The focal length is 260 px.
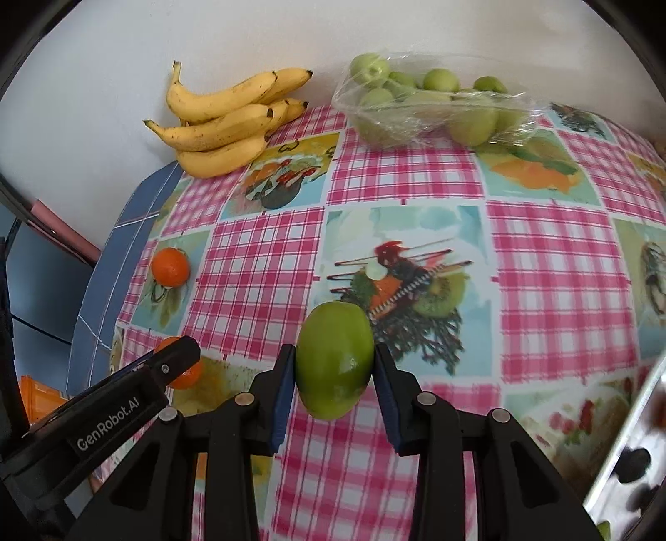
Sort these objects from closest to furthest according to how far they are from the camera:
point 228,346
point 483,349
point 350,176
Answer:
point 483,349 → point 228,346 → point 350,176

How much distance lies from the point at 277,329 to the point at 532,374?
16.5 cm

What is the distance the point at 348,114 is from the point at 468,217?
120 mm

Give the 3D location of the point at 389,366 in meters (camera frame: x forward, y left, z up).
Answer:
(0.098, -0.023, -0.033)

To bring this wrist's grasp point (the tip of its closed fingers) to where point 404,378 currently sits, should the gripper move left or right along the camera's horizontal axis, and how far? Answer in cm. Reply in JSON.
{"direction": "right", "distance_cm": 2.7}

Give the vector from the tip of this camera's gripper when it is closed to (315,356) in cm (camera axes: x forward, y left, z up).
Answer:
(-2.7, 0.8, 0.7)

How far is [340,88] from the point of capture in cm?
18.3

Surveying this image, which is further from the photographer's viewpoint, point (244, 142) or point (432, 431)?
point (244, 142)

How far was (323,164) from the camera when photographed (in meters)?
0.225

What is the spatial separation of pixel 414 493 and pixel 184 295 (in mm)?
250

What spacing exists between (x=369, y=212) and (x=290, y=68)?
0.235 m

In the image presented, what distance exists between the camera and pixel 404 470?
0.356ft

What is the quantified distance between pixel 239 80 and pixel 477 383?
0.426 meters

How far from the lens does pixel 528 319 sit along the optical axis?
11.6 cm

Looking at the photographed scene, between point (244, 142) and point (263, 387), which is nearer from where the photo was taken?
point (263, 387)

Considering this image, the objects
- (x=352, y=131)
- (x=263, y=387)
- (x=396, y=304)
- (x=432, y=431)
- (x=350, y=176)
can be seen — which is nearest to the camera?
(x=432, y=431)

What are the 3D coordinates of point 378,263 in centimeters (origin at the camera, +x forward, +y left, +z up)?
(16.4, -3.0, 1.4)

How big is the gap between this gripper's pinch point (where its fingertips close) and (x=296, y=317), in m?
0.049

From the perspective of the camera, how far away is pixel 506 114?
0.422 ft

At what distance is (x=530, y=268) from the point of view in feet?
0.410

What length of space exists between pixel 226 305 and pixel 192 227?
13.1cm

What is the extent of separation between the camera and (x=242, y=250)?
8.38 inches

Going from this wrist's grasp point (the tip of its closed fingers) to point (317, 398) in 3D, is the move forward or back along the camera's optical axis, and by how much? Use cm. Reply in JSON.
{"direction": "back", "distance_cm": 2.6}

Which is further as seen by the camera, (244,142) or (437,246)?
(244,142)

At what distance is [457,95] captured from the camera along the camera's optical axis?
0.440 feet

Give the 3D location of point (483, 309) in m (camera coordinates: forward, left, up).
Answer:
(0.129, -0.088, -0.014)

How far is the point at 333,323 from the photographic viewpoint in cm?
10.6
